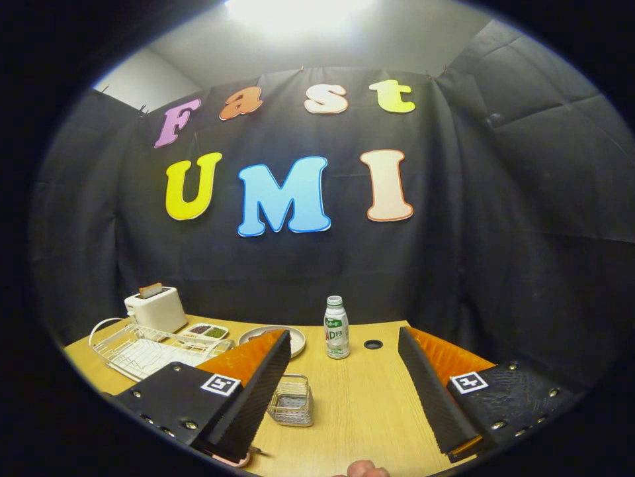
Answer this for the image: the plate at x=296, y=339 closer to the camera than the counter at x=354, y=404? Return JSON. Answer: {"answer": false}
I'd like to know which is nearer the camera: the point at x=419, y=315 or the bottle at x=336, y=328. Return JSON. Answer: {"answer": "bottle at x=336, y=328"}
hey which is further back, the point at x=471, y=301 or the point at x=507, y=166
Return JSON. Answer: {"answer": "point at x=471, y=301"}
